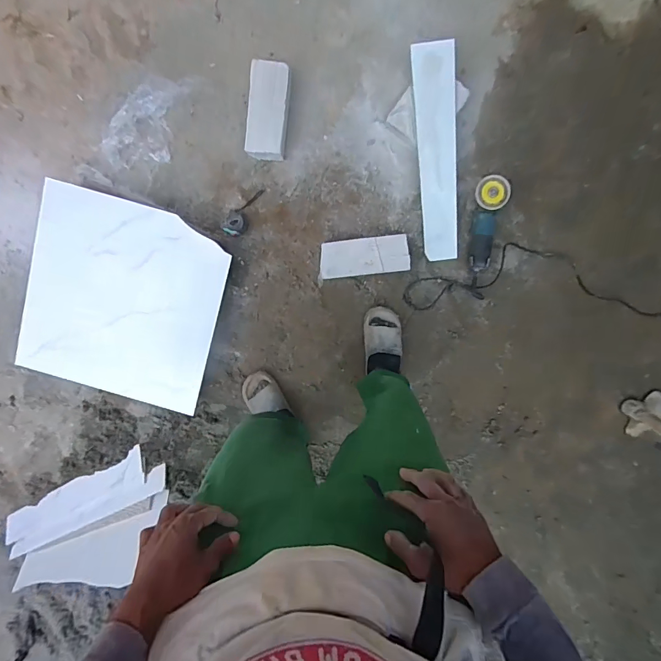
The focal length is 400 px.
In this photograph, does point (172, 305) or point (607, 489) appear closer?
point (172, 305)

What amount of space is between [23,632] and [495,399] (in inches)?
76.54

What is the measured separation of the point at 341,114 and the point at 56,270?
1051mm

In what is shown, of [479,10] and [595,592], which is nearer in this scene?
[479,10]

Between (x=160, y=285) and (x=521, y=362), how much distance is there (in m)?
1.271

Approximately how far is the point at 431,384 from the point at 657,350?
75.3cm

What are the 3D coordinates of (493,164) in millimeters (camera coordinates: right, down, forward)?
(516, -525, 1269)

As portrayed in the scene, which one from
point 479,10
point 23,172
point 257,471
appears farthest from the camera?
point 23,172

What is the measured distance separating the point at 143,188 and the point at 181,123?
0.819 ft

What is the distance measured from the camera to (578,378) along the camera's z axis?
4.444 ft

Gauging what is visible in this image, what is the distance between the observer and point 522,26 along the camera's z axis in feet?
4.115

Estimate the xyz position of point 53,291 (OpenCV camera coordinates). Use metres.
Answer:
(-0.905, -0.129, 1.310)

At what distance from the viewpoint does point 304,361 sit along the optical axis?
4.446 ft

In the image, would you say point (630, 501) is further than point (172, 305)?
Yes

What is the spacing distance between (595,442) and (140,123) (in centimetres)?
190.1

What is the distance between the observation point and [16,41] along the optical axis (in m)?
1.329

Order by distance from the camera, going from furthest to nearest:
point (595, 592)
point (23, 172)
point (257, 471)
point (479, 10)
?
1. point (595, 592)
2. point (23, 172)
3. point (479, 10)
4. point (257, 471)

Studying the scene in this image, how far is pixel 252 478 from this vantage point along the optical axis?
717 millimetres

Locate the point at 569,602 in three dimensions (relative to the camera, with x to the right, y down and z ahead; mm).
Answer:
(897, 1019, 1505)

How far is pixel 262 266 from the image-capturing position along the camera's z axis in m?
1.338

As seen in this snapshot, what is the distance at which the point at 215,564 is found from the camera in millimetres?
522

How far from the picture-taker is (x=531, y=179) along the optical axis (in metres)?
1.273

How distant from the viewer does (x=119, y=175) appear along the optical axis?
1.346 m
